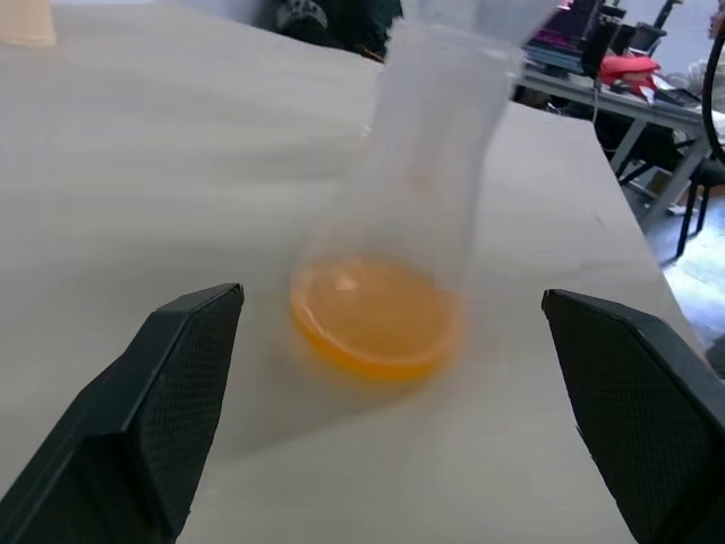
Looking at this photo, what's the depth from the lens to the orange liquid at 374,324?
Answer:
about 201 mm
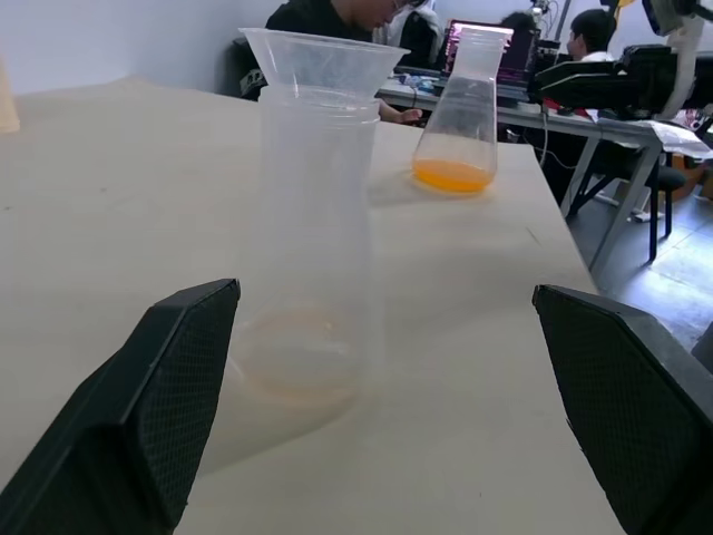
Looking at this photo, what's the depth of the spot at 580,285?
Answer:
about 325 mm
